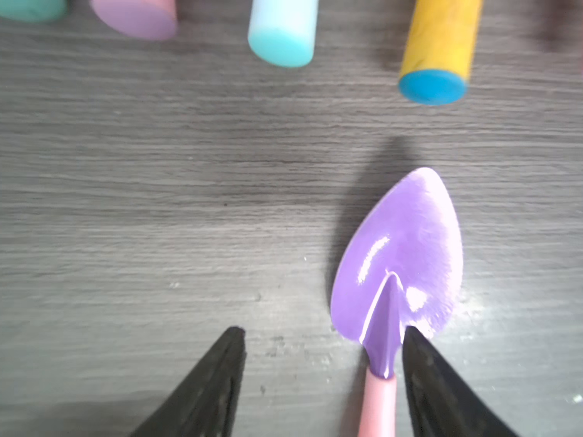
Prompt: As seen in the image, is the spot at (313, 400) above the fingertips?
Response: no

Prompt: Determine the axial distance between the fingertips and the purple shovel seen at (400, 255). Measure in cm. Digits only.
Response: 4.3

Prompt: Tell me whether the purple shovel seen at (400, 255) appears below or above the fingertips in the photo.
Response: above

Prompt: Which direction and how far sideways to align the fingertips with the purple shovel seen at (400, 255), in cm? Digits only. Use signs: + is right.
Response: +4.2

